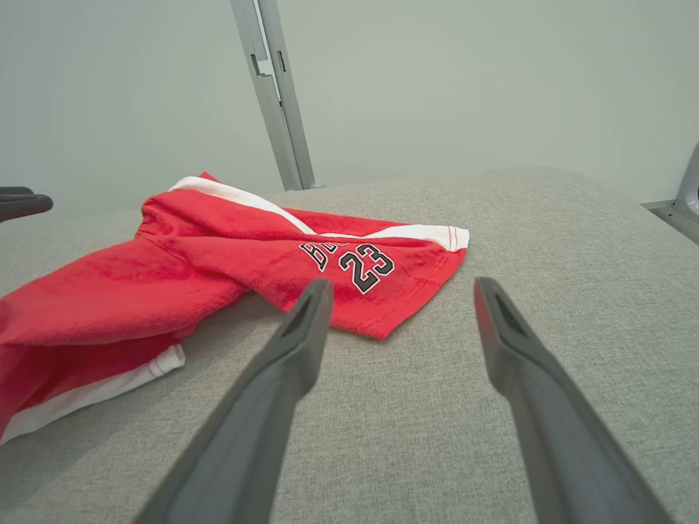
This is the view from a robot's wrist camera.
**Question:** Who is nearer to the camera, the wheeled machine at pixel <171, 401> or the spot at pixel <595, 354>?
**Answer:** not in this picture

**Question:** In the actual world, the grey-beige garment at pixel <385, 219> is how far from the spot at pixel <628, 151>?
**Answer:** no grey-beige garment visible

